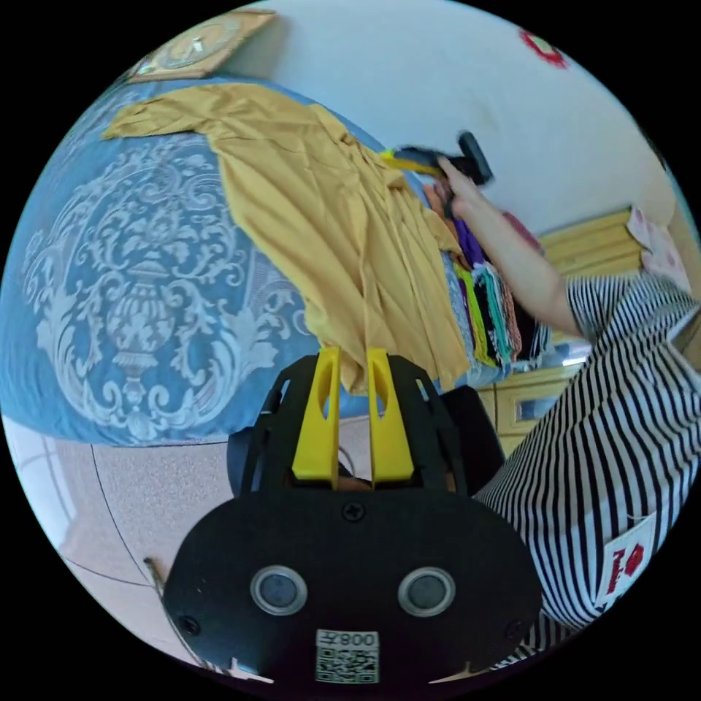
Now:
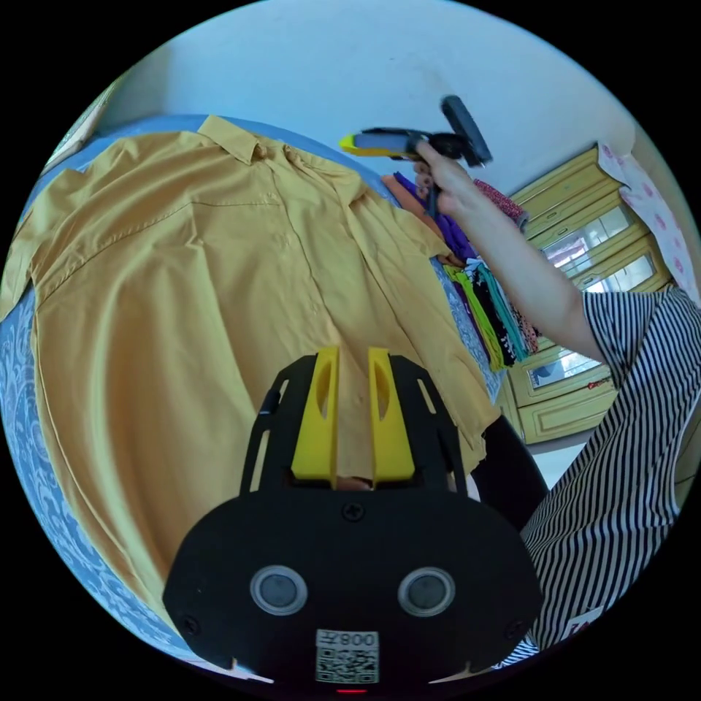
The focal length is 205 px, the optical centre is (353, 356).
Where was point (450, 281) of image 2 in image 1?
[455, 275]
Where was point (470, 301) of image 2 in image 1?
[469, 296]
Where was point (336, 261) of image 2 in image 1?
[371, 216]
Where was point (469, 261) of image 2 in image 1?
[475, 265]
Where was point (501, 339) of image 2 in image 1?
[488, 332]
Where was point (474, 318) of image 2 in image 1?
[469, 309]
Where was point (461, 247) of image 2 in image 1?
[471, 251]
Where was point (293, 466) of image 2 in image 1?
on the gripper
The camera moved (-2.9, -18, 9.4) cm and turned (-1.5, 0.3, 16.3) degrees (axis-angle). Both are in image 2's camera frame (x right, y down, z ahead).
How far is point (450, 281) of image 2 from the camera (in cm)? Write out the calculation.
In image 1: (455, 275)
Lens distortion: too large to triangulate
Estimated depth ≈ 58.7 cm
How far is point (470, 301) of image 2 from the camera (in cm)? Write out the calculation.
In image 1: (469, 296)
Lens distortion: too large to triangulate
Estimated depth ≈ 57.8 cm
